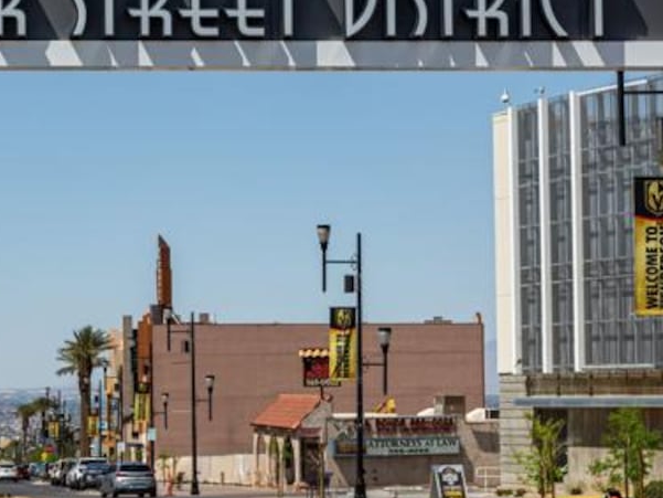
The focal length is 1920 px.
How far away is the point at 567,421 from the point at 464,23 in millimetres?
41668

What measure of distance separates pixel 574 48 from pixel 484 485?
51134mm

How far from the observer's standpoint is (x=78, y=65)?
93.3 feet

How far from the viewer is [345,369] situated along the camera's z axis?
209ft

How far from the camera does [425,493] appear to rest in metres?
73.5

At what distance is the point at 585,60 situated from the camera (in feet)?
97.6

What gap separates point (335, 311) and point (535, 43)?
35150mm

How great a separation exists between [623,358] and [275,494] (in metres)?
17.8

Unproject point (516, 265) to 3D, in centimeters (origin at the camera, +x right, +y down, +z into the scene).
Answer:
(709, 63, 7427)

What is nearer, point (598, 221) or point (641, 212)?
point (641, 212)

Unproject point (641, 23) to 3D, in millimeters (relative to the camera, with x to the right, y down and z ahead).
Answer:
(4811, -3500, 30228)

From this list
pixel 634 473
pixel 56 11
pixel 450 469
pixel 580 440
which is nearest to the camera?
pixel 56 11

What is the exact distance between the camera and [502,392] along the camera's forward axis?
7357cm

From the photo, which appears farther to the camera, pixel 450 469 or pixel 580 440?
pixel 580 440

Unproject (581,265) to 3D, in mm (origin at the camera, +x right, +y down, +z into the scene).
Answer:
(9091, 600, 70636)

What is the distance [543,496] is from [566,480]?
25894 mm

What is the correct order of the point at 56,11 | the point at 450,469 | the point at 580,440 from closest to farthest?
the point at 56,11, the point at 450,469, the point at 580,440

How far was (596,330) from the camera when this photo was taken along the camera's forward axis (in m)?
69.6

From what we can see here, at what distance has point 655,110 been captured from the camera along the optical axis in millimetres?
66473

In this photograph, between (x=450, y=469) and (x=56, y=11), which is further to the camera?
(x=450, y=469)

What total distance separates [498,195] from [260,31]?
4727 cm

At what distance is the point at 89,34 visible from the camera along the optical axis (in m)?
28.5

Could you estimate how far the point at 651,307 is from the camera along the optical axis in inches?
1338
